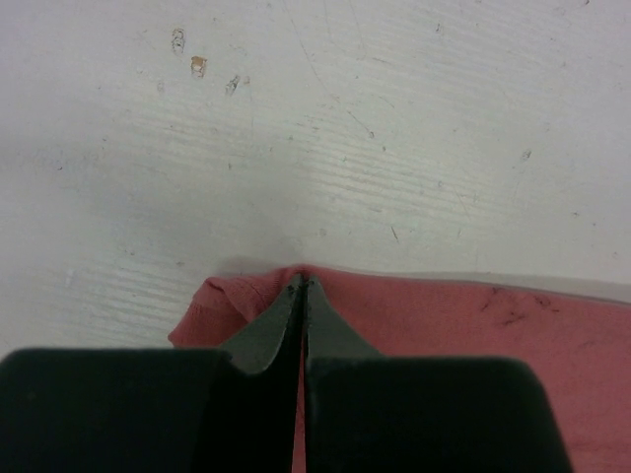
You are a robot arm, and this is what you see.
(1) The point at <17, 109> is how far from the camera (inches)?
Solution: Approximately 5.2 in
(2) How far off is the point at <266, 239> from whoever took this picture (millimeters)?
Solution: Approximately 149 mm
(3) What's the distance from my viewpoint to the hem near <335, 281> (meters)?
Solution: Approximately 0.153 m
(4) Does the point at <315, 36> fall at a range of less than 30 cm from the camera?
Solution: Yes
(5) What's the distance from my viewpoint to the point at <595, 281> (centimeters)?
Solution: Approximately 16.6 cm
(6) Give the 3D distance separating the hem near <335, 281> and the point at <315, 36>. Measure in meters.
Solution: Approximately 0.092 m
